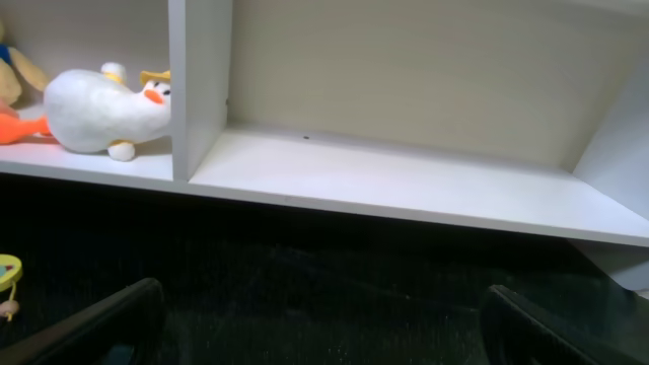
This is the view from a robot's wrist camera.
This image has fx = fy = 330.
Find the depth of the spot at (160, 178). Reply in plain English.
It's about 30.1 cm away.
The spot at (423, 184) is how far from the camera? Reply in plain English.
Maybe 39.0 cm.
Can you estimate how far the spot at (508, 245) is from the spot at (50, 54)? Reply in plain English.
65.9 cm or so.
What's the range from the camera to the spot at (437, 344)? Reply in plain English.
30.6 cm.
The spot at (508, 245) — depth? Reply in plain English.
Somewhere near 47.2 cm.
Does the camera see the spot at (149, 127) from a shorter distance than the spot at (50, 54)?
Yes.
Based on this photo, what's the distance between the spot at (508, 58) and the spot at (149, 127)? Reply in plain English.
Approximately 46.5 cm.
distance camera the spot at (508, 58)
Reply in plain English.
That's 46.0 cm.
